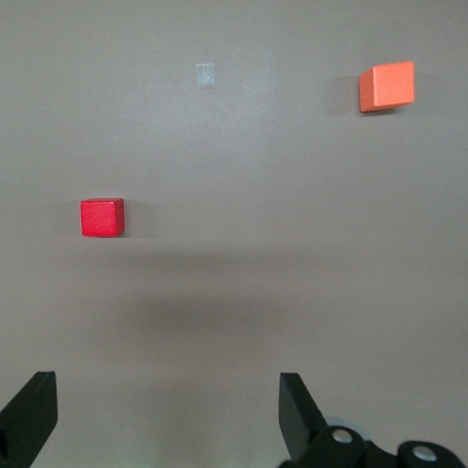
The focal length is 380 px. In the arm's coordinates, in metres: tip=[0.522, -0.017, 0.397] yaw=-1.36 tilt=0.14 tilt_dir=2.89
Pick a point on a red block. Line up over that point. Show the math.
Red block: pixel (102, 214)
Where the gripper would land: (202, 223)
Gap right in the picture ~ -0.131 m
Gap up in the picture ~ 0.023 m
Picture right, in the arm's axes = (cos(yaw), sin(yaw)) = (cos(-1.36), sin(-1.36)) = (0.209, -0.978)
Picture up, in the arm's axes = (-sin(yaw), cos(yaw)) = (0.978, 0.209)
Move = gap right * picture right + gap up * picture up = -0.131 * (0.209, -0.978) + 0.023 * (0.978, 0.209) = (-0.005, 0.133) m
Target = tip + move = (0.522, -0.017) + (-0.005, 0.133) = (0.517, 0.116) m
Length of the move = sqrt((-0.005)**2 + 0.133**2) = 0.133 m
Already lined up (within 0.02 m)? 0.133 >= 0.02, so no
